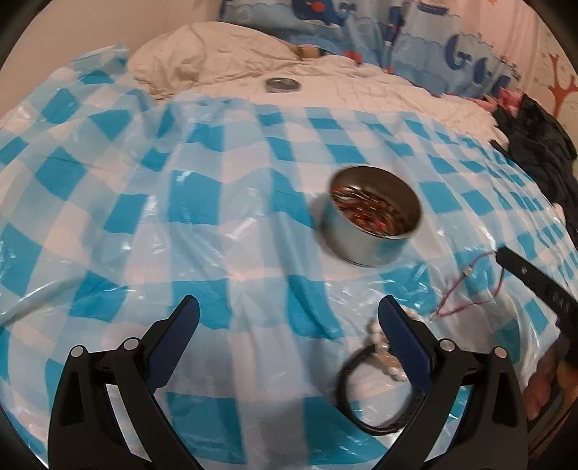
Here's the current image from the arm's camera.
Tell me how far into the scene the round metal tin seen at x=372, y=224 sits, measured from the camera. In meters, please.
That's 0.220 meters.

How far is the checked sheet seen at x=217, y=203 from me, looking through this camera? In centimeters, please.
It's about 21.0 centimeters away.

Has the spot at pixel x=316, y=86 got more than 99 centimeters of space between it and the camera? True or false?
False

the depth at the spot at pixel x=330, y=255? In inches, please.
8.3 inches.

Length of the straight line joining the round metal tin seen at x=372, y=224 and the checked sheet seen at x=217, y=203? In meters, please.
I get 0.159 meters.

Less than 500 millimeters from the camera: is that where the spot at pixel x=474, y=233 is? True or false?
True

